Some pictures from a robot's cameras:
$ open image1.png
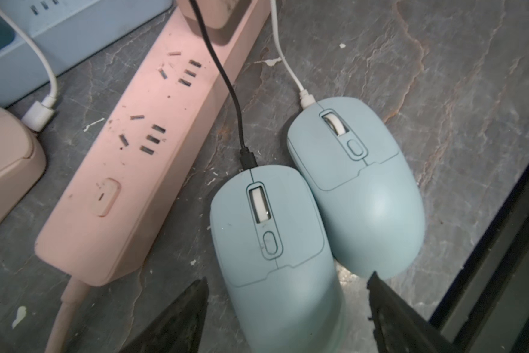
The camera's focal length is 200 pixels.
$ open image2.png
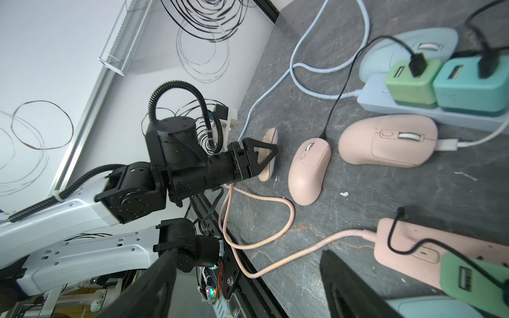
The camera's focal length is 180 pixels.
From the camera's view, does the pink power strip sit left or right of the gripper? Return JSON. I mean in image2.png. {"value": "right"}
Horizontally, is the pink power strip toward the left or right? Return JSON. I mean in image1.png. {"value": "left"}
